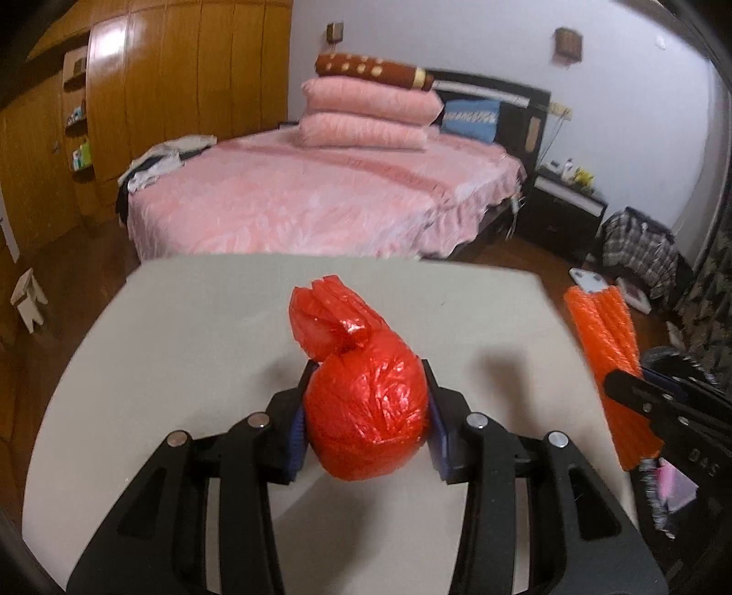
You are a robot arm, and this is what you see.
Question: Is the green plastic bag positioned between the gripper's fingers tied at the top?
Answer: The plastic bag between the gripper's fingers is red rather than green, and its top is gathered and twisted.

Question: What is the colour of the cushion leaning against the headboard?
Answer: The cushion leaning against the headboard is blue.

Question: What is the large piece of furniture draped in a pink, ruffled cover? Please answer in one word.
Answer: Bed

Question: Give me the range from the camera to the red plastic bag at column 366, row 412. Measure in cm. Leave out the unit.
Answer: 8.1

